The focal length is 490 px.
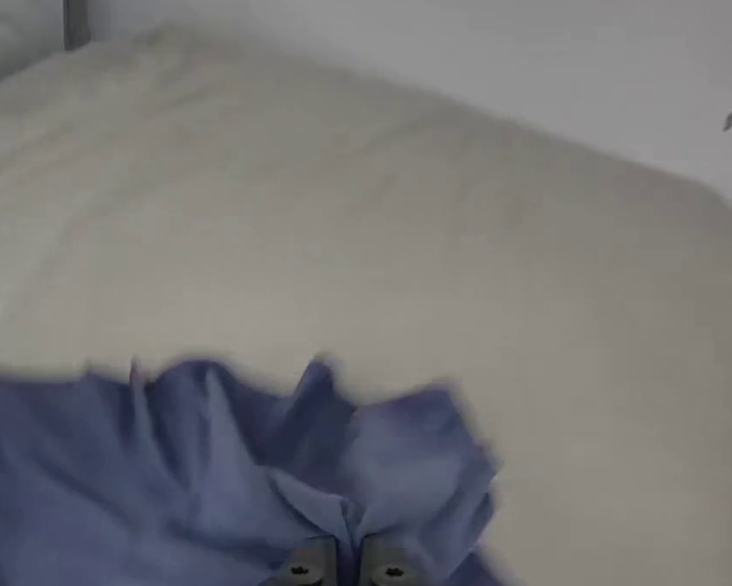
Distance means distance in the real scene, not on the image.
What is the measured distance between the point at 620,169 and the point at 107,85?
93.8 centimetres

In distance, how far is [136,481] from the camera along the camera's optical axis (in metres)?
0.23

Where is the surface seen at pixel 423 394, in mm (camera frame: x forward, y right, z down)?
(330, 40, 70)

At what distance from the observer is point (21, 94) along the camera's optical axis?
0.64 metres

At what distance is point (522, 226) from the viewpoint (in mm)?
553

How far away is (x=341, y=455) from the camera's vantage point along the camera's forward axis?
27.6cm

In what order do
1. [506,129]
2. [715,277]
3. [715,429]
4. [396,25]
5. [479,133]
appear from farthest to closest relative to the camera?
[396,25]
[506,129]
[479,133]
[715,277]
[715,429]

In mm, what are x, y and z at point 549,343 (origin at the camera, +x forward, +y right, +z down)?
(403, 159, 42)

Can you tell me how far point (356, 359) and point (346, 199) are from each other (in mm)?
226

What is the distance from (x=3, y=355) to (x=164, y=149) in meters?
0.34

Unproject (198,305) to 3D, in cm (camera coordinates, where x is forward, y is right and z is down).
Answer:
(36.0, -12.8, 0.9)

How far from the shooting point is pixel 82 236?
39.6 cm

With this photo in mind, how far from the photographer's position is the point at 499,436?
32.0 centimetres

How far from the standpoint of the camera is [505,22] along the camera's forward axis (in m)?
0.90

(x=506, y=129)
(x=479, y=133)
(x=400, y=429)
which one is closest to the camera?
(x=400, y=429)

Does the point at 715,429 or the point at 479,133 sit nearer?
the point at 715,429

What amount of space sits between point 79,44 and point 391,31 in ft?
2.84

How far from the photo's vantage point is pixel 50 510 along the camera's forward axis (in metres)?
0.21

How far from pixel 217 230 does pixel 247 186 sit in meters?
0.09

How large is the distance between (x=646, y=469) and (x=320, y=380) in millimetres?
256

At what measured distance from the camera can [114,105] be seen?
2.076 feet

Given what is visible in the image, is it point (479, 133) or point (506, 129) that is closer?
point (479, 133)

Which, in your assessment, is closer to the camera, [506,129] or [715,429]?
[715,429]
